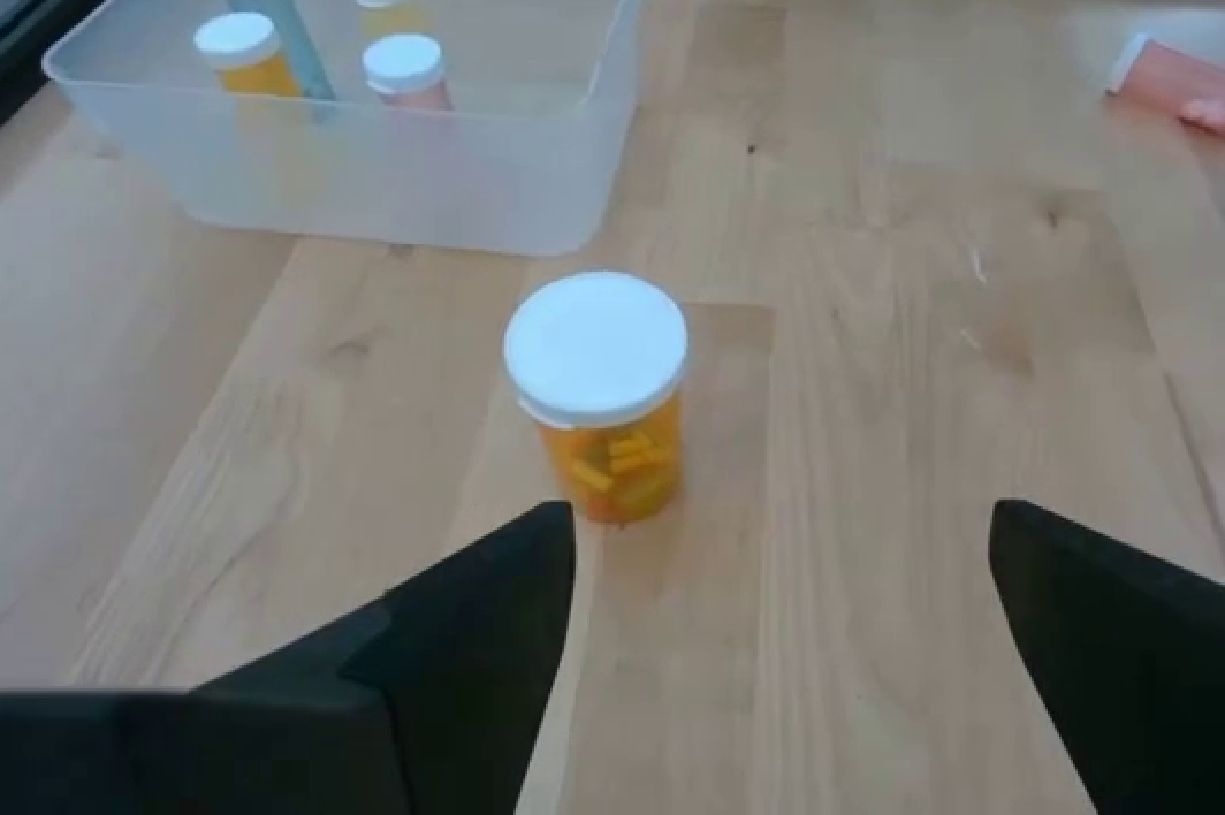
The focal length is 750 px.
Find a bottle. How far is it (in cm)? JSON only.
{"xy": [404, 56], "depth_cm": 25.3}
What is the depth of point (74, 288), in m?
0.276
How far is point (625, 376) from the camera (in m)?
0.176
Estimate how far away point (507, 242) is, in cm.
28.4
